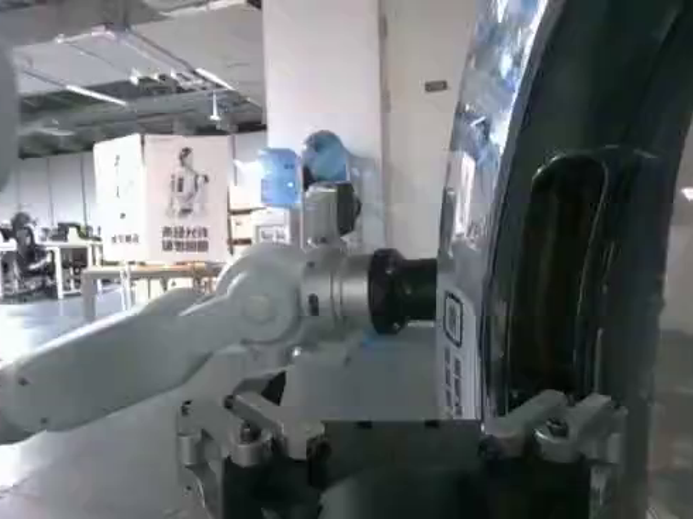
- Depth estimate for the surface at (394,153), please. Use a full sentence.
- The range from the camera to the surface at (394,153) is 330 centimeters.
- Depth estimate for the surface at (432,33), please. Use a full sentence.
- The range from the camera to the surface at (432,33) is 316 centimeters.
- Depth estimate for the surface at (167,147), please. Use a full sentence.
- The range from the camera to the surface at (167,147) is 312 centimeters.
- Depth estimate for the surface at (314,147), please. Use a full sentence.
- The range from the camera to the surface at (314,147) is 309 centimeters.
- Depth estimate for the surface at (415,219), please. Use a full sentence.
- The range from the camera to the surface at (415,219) is 330 centimeters.
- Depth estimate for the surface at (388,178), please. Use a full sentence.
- The range from the camera to the surface at (388,178) is 332 centimeters.
